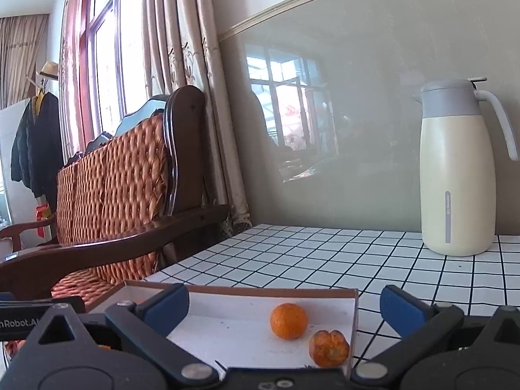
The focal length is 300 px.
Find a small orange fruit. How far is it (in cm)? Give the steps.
Pixel: (289, 321)
Edge pixels: (270, 321), (307, 321)
Apparent size = 307 - 270 = 37 px
True size ≈ 3.9 cm
Depth = focal length * true size / apparent size = 300 * 3.9 / 37 = 31.6 cm
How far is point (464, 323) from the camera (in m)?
0.08
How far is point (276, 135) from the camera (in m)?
0.74
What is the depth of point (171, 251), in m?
0.69
